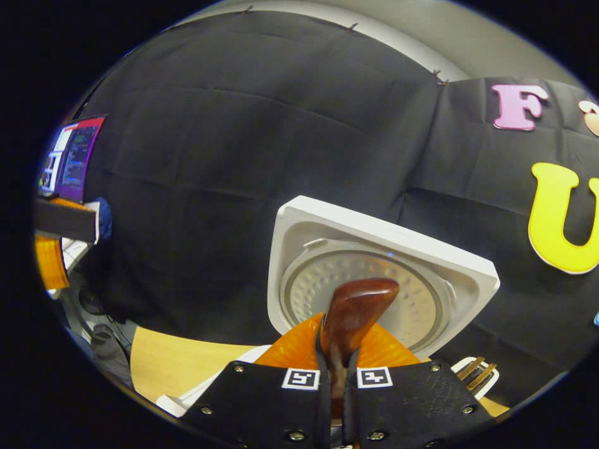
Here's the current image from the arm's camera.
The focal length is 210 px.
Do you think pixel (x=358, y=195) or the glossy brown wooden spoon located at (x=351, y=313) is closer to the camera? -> glossy brown wooden spoon located at (x=351, y=313)
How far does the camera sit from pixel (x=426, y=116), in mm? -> 497
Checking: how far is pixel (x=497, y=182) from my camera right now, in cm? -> 33.4
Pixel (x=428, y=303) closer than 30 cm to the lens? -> yes
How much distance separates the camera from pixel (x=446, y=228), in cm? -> 45.6
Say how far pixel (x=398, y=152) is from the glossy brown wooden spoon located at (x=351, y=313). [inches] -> 26.6
